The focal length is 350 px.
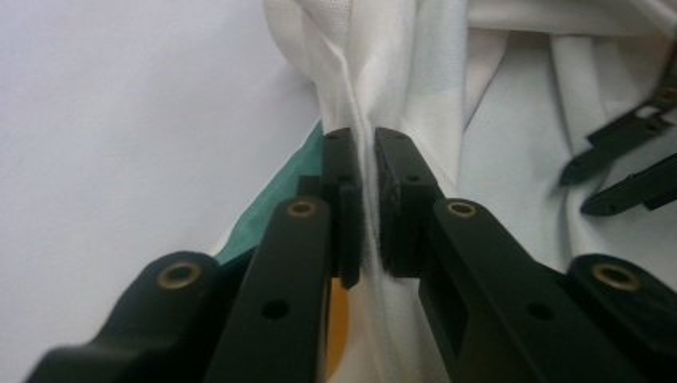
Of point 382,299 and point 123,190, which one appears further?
point 123,190

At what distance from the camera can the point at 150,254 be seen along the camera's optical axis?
146 millimetres

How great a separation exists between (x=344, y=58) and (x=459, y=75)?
0.181 ft

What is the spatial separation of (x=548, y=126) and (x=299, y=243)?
6.21 inches

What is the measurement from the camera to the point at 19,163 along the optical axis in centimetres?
16.0

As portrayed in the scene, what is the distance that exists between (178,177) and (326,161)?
9.6 cm

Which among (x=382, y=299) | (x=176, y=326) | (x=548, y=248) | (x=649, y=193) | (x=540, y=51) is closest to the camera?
(x=176, y=326)

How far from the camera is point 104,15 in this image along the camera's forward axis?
0.646 ft

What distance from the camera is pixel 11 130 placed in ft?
0.55

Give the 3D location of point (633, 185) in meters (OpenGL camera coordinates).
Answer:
(0.111, 0.002, -0.129)

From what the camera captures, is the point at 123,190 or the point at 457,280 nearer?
the point at 457,280

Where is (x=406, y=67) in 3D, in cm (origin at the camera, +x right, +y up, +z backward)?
(2.6, 4.8, -13.4)

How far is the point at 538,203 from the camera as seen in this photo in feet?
0.51

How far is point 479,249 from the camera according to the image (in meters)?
0.07

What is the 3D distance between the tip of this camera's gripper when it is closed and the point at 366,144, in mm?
11

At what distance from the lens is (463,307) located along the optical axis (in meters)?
0.07

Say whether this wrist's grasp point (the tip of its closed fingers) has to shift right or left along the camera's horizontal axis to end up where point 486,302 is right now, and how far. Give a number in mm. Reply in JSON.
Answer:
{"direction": "right", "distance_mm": 19}

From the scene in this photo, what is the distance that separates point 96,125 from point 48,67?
0.159 ft

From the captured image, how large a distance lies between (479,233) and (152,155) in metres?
0.15

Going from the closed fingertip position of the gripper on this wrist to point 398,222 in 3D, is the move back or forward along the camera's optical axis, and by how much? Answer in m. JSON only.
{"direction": "back", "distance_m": 0.023}

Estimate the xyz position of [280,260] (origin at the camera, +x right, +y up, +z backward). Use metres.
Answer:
(-0.011, -0.012, -0.062)

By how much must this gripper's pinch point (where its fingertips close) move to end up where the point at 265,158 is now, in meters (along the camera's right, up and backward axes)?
(-0.040, 0.011, -0.059)

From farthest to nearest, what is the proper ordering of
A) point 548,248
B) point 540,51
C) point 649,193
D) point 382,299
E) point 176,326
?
1. point 540,51
2. point 548,248
3. point 649,193
4. point 382,299
5. point 176,326

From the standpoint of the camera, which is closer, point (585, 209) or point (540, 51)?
point (585, 209)

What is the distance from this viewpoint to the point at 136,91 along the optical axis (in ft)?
0.58

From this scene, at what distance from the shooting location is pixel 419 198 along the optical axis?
83 millimetres

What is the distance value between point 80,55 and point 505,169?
22.8cm
